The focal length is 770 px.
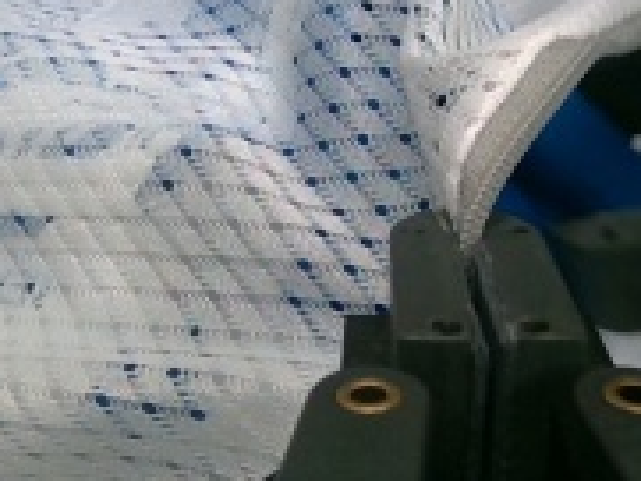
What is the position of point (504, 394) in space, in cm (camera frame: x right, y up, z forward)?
(1.9, -1.6, 7.7)

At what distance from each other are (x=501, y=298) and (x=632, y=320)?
40 mm

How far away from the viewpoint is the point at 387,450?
0.07m

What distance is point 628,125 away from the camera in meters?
0.17

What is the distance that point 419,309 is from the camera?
0.276 ft

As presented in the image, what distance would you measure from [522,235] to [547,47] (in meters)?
0.04

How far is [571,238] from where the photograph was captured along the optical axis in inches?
4.25

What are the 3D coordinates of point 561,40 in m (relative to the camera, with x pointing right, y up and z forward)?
(0.041, 0.034, 0.129)

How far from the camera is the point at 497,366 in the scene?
79mm

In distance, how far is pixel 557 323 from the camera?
78 mm

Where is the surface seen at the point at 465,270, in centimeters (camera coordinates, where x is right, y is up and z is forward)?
(1.8, -0.4, 9.5)

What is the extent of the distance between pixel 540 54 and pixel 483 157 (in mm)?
25

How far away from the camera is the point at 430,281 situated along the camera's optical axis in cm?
9.0

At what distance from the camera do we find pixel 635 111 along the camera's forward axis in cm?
16.5

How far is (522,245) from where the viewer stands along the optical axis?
9.6 cm

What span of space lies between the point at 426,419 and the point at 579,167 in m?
0.10
